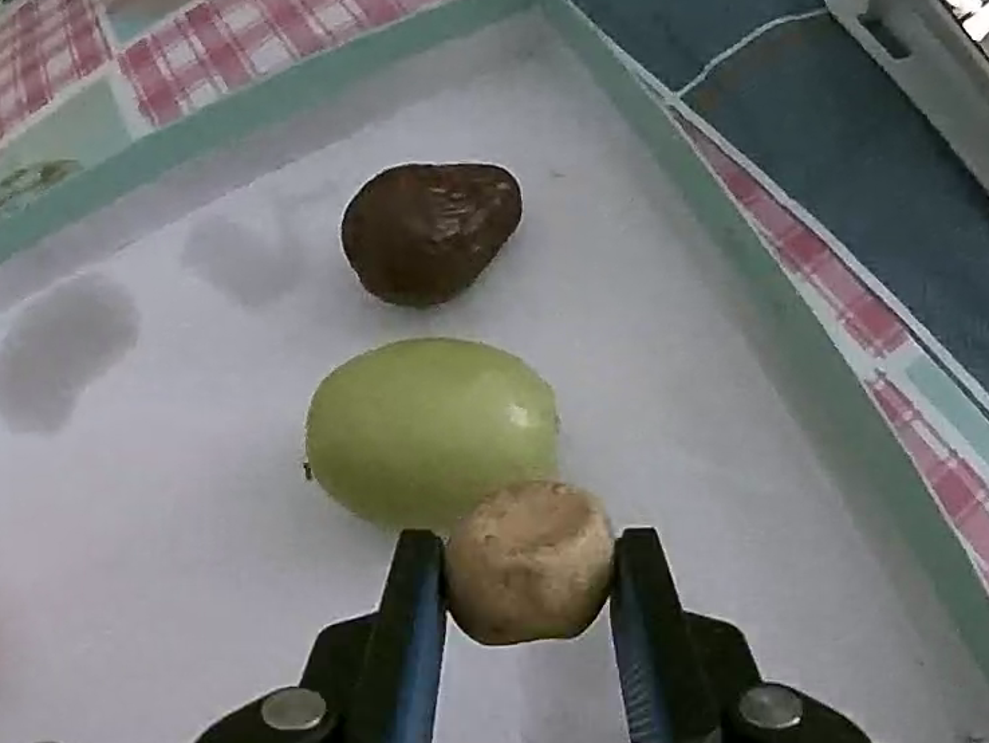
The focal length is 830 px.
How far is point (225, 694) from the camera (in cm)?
16.9
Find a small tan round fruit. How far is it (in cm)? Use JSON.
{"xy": [532, 561], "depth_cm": 11.0}
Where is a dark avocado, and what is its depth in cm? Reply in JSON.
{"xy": [430, 234], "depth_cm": 18.9}
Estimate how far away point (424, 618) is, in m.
0.099
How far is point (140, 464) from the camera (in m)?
0.200
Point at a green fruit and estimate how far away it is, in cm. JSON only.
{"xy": [434, 444], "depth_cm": 15.5}
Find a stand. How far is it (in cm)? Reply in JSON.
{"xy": [944, 98], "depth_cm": 22.0}
